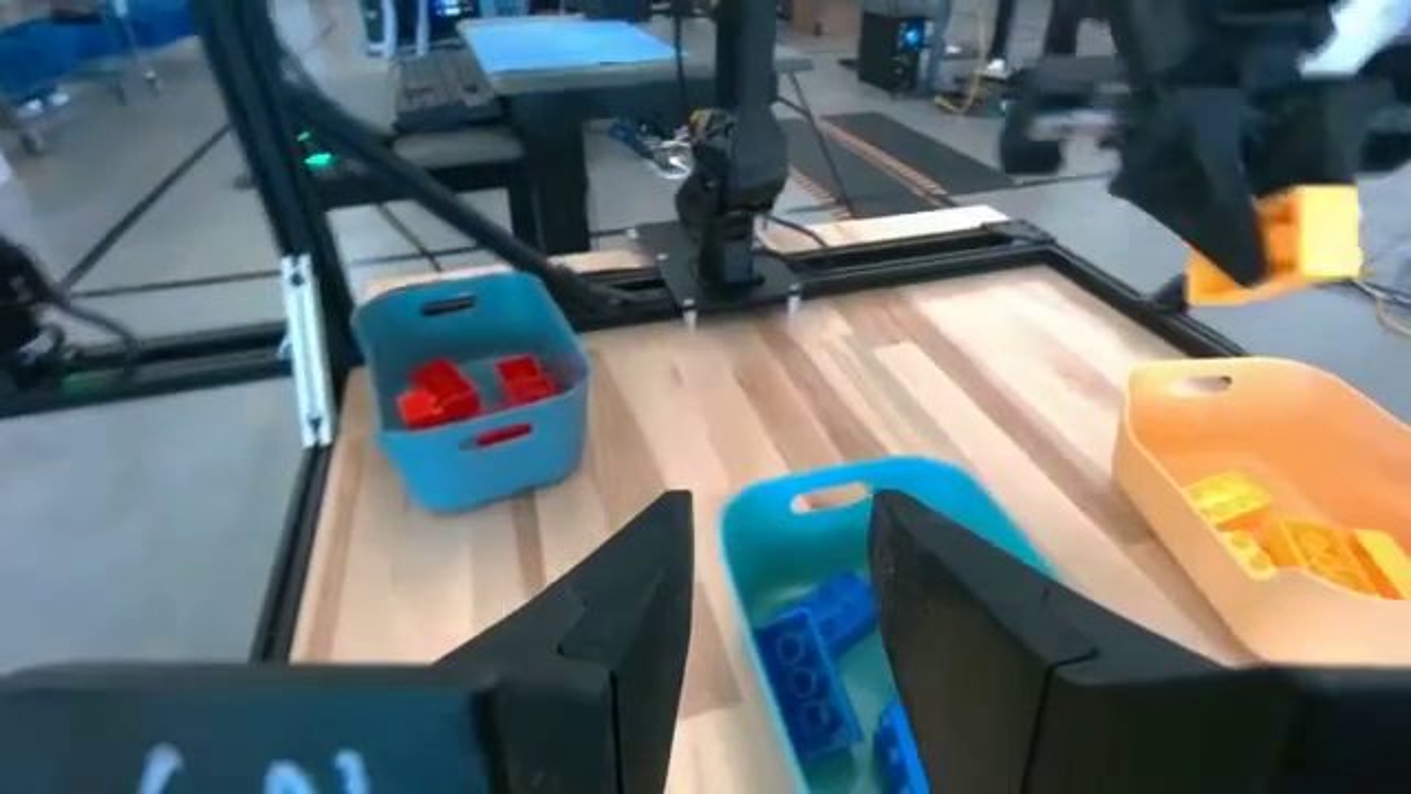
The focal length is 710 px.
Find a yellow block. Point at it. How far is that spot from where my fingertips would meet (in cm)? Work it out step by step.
Where the fingertips would meet: at (785, 522), depth ≈ 10.9 cm
Yellow block: at (1310, 217), depth ≈ 27.5 cm
Forward = object depth − fingertip depth = 27.5 − 10.9 = 16.6 cm
Right of the fingertips ≈ 22.1 cm
Down from the fingertips ≈ -9.0 cm
Straight-line distance = √(forward² + right² + down²) = √(16.6² + 22.1² + (-9.0)²) = 29.1 cm
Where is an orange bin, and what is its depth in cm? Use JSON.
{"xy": [1257, 422], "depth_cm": 49.9}
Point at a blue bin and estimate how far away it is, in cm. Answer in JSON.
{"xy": [472, 320], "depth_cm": 60.5}
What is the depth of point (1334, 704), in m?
0.035
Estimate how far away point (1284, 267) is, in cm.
27.6
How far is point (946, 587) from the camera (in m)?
0.076
